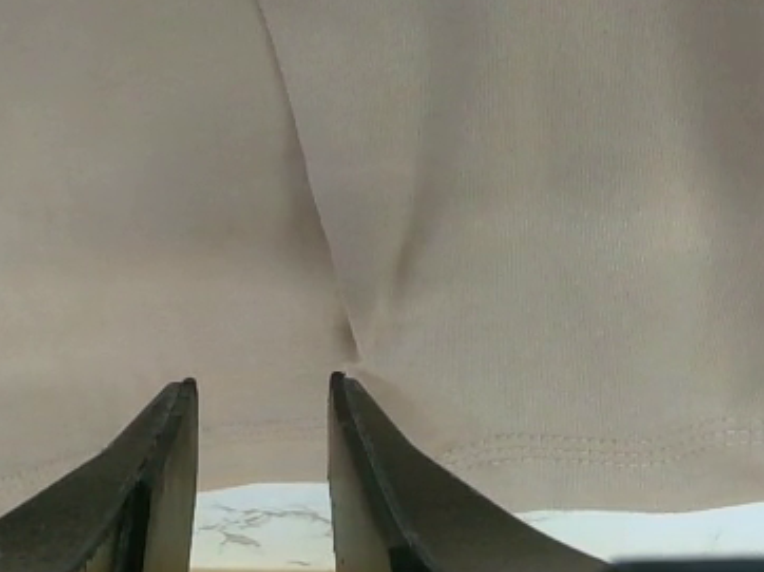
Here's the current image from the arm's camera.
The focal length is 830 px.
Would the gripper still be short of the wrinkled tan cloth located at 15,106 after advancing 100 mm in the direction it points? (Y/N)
N
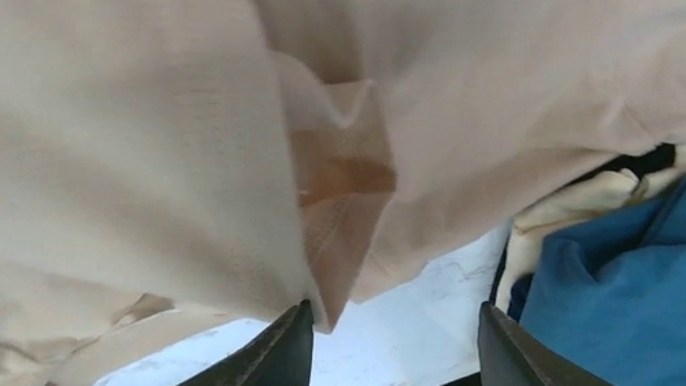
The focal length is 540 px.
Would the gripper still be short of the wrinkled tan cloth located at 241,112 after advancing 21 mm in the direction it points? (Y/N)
Y
